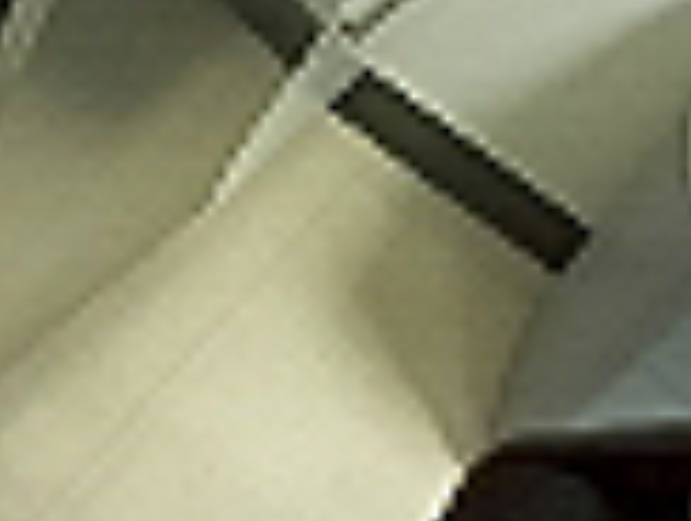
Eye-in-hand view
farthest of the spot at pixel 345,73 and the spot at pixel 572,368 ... The spot at pixel 345,73
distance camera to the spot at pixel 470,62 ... 1.60 m
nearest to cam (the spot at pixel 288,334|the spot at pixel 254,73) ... The spot at pixel 254,73
